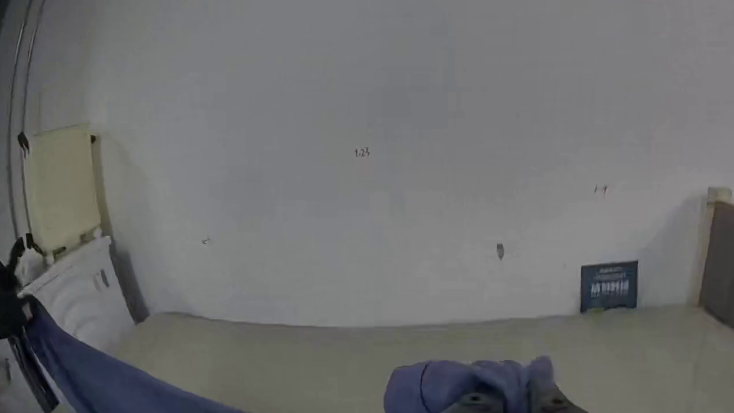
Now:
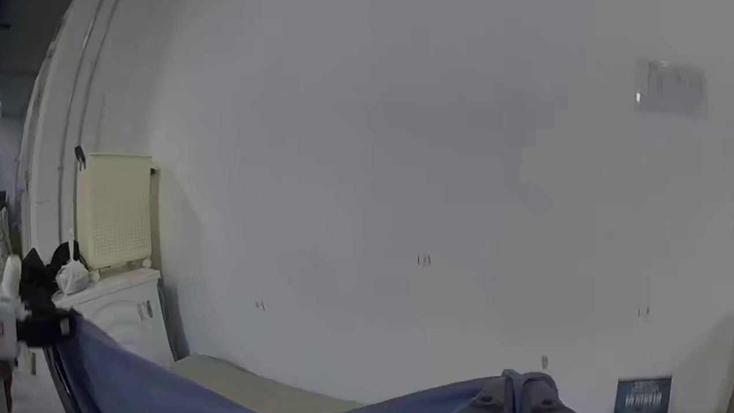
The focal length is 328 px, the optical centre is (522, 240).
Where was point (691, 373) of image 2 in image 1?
[659, 259]
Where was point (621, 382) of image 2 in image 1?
[585, 268]
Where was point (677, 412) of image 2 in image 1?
[647, 301]
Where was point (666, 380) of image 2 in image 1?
[632, 265]
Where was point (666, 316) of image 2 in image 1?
[625, 194]
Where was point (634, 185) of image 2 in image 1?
[580, 56]
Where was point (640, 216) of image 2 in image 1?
[588, 87]
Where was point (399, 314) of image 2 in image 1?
[342, 217]
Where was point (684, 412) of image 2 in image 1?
[655, 302]
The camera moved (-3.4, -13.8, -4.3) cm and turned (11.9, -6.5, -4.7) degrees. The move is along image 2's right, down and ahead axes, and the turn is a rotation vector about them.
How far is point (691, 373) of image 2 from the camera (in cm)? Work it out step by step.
In image 1: (659, 259)
Lens distortion: too large to triangulate
Depth: about 87.2 cm
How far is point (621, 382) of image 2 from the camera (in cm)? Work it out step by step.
In image 1: (585, 268)
Lens distortion: too large to triangulate
Depth: about 89.1 cm
